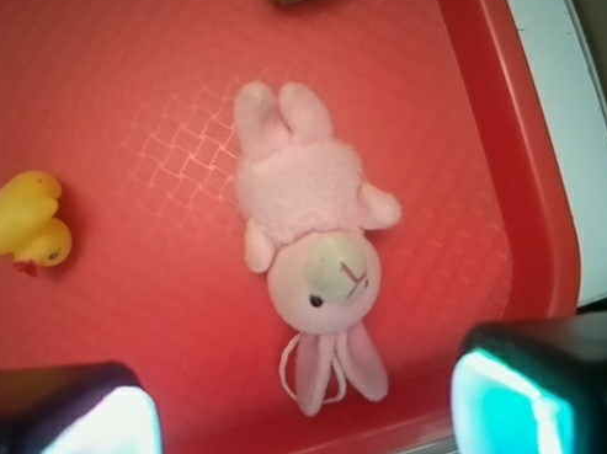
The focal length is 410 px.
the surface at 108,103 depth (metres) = 0.150
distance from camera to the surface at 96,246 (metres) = 0.149
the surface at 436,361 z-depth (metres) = 0.152
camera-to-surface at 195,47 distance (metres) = 0.151
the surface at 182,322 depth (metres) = 0.150
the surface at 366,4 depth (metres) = 0.153
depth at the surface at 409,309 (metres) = 0.152
